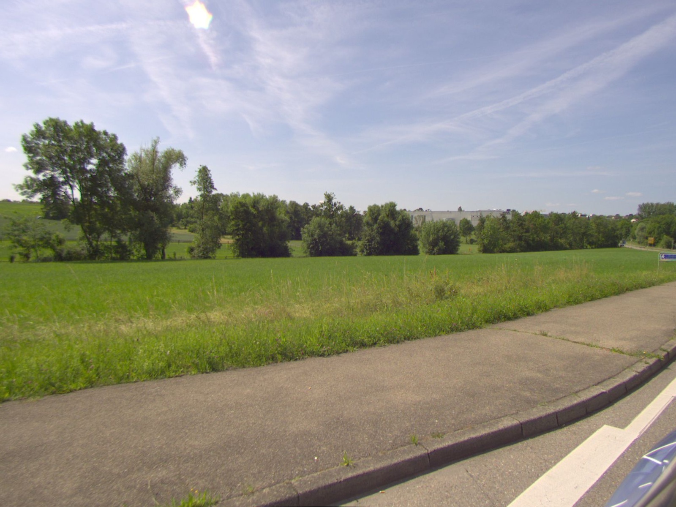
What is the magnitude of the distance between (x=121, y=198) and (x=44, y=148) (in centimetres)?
1102

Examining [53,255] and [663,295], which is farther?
[53,255]

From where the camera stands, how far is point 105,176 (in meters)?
57.5

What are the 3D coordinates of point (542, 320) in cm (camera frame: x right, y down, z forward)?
(368, 116, 775)

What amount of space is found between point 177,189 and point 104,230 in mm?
13556

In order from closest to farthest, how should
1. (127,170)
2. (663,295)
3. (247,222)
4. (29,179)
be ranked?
1. (663,295)
2. (29,179)
3. (127,170)
4. (247,222)

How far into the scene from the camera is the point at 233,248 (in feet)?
255

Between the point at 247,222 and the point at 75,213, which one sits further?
the point at 247,222

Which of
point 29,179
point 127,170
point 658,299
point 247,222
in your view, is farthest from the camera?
point 247,222

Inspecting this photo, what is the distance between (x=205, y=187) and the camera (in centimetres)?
7129

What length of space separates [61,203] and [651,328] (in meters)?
65.5

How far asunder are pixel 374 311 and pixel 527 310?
3.14 m

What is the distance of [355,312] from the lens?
302 inches

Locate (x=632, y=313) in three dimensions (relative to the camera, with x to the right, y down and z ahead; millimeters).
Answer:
(5957, 1177, 8819)

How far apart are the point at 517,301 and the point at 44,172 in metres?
61.8

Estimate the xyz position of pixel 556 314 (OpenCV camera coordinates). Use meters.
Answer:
(4.32, 1.16, 8.56)

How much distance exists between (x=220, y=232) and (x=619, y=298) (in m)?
68.3

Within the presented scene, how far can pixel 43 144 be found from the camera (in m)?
55.5

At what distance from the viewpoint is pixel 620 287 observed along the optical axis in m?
13.0

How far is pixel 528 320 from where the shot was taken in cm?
775

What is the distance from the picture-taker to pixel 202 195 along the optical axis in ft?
227

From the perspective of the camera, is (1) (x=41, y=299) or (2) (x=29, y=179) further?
(2) (x=29, y=179)

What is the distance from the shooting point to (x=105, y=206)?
57.7m
